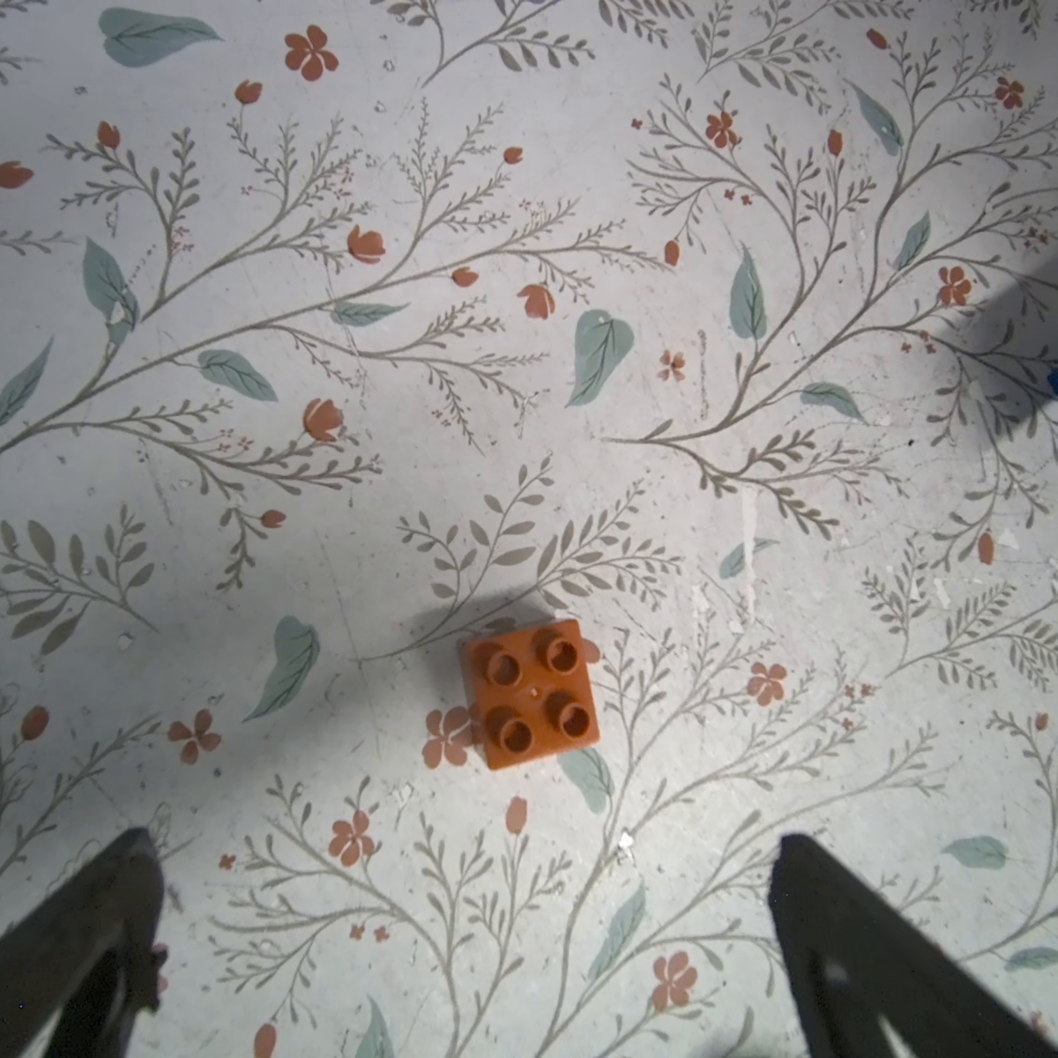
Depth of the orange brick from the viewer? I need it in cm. Roughly 15.8 cm from the viewpoint.
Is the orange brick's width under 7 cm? Yes
